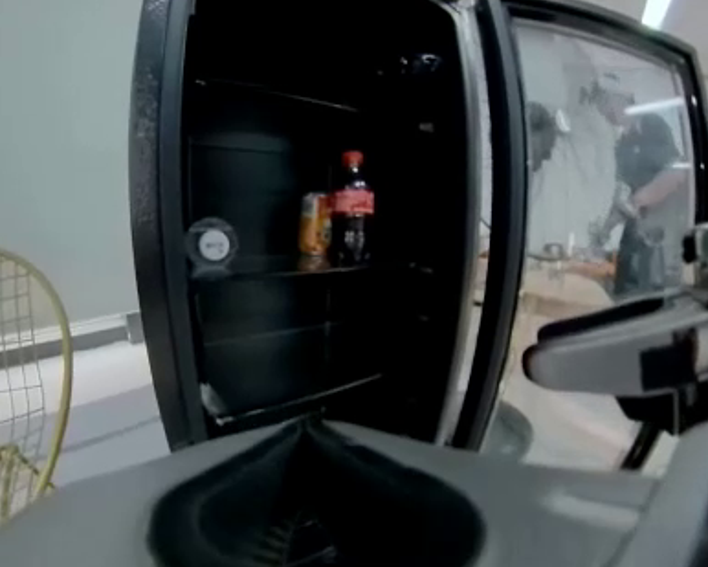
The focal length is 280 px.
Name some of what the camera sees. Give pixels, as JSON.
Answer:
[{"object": "orange can", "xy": [316, 226]}]

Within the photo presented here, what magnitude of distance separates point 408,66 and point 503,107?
15.5cm

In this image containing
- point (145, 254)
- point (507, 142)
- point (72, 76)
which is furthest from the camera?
point (72, 76)

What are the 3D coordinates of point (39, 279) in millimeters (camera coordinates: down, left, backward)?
(-8, 510, -277)

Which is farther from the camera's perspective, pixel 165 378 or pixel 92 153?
pixel 92 153

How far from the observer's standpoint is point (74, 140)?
1.417ft

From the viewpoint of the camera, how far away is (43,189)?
1.299 ft

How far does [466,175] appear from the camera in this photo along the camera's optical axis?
0.332 metres

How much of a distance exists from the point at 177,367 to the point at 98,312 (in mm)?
690

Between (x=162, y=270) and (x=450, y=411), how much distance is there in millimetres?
398

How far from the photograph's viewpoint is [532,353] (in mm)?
204

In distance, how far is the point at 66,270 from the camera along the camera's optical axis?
477 mm

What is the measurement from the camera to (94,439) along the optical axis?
400 mm

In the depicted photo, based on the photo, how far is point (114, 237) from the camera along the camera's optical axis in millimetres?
568

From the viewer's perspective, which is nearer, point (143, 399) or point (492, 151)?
point (492, 151)

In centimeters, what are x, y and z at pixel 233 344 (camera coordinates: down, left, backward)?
(11.4, 22.0, -47.3)

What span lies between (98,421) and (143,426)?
11.5 cm

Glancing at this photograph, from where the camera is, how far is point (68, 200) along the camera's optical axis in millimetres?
454
